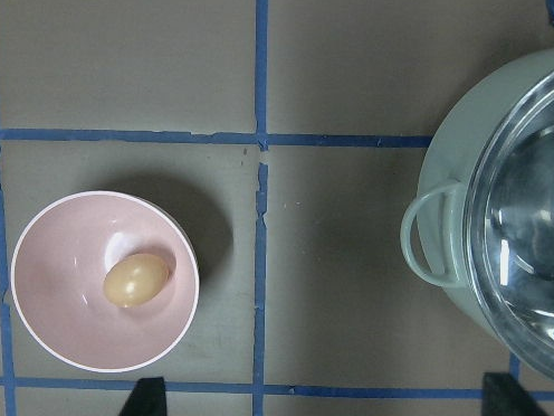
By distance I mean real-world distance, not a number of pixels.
Point x=122, y=105 and point x=175, y=388 sit about 27.0 centimetres from each other.
From where the picture was taken, point x=122, y=105 is about 45.8 centimetres away.
The distance from the camera to point x=397, y=49 is 44.4 centimetres.
A string stretched from point x=397, y=49 to point x=490, y=77 would measure 8.1 centimetres.
The camera is separated from point x=305, y=128 by 45.7 centimetres.
When point x=490, y=77 and point x=175, y=388 are compared by camera distance, the farther is point x=175, y=388.
Point x=45, y=194 has a depth from the camera of 47.4 centimetres.
